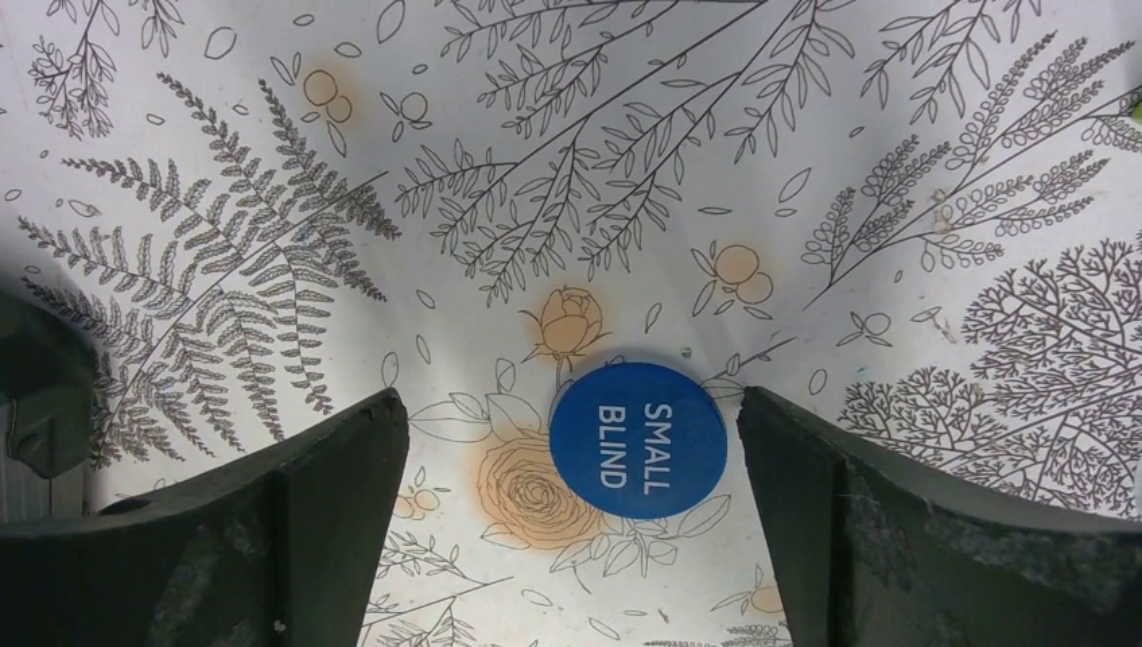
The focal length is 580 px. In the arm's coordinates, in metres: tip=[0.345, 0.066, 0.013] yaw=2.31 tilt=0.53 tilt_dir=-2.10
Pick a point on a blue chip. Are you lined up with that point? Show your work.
Blue chip: pixel (636, 421)
Spot straight below the gripper: (578, 389)
Offset right in the picture ≈ 0.016 m
Offset up in the picture ≈ -0.008 m
Picture right, in the arm's axes = (cos(yaw), sin(yaw)) = (cos(2.31), sin(2.31)) = (-0.674, 0.739)
Picture up, in the arm's axes = (-sin(yaw), cos(yaw)) = (-0.739, -0.674)
Move = offset right * picture right + offset up * picture up = 0.016 * (-0.674, 0.739) + (-0.008) * (-0.739, -0.674) = (-0.005, 0.017) m
New position = tip + move = (0.345, 0.066) + (-0.005, 0.017) = (0.340, 0.083) m
Length of the move = sqrt((-0.005)^2 + 0.017^2) = 0.018 m
Lined up (within 0.02 m)? 0.018 < 0.02, so yes
